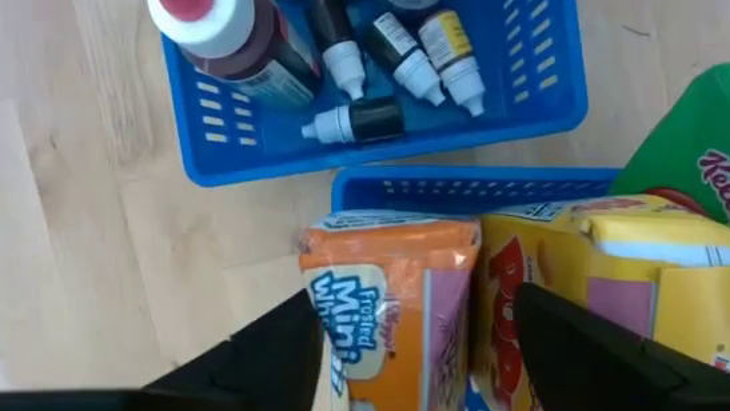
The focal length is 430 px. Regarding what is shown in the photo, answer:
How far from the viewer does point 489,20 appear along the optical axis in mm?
205

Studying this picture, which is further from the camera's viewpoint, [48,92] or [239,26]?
[48,92]

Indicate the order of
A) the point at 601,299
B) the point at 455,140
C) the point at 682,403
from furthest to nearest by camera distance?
the point at 455,140
the point at 601,299
the point at 682,403

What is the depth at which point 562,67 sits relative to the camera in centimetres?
15.4

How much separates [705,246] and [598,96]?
13.9 centimetres

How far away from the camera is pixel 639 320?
83mm

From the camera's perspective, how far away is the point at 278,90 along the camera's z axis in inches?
6.98

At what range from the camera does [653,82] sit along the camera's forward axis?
0.651 feet

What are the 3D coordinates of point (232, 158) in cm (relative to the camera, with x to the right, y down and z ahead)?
(-5.7, -2.0, 19.1)

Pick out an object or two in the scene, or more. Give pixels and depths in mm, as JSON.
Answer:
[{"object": "orange packet", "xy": [387, 327], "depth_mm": 87}, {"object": "yellow box", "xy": [614, 299], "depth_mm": 84}]

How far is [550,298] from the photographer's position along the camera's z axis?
0.092 m

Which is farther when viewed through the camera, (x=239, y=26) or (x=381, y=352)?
(x=239, y=26)

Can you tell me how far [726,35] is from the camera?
19.3 centimetres

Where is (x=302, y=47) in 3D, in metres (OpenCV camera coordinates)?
(-0.026, -0.066, 0.183)

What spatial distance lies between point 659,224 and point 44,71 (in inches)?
11.17

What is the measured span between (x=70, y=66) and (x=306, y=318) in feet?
0.744

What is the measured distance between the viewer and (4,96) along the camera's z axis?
0.238m

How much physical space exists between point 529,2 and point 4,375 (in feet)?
1.099
